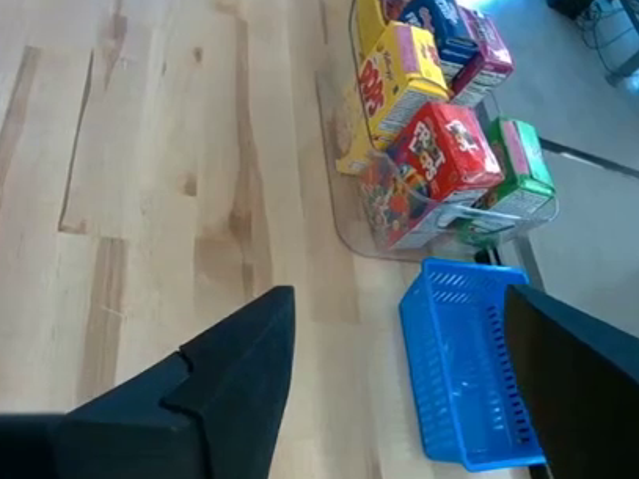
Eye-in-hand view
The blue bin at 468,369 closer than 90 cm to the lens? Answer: yes
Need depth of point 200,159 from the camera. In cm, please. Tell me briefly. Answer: Point 200,159 lies at roughly 42.0 cm from the camera.
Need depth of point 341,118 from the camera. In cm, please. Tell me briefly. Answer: Point 341,118 lies at roughly 48.0 cm from the camera.
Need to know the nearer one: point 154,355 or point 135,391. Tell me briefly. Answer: Point 154,355 and point 135,391 differ in depth, and the closer of them is point 135,391.
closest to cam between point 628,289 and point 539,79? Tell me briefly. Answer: Weighing point 628,289 against point 539,79 for camera distance, the nearer is point 628,289.
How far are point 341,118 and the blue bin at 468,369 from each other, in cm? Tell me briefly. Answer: The estimated distance from the blue bin at 468,369 to point 341,118 is 25.4 cm.
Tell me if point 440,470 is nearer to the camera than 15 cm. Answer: no
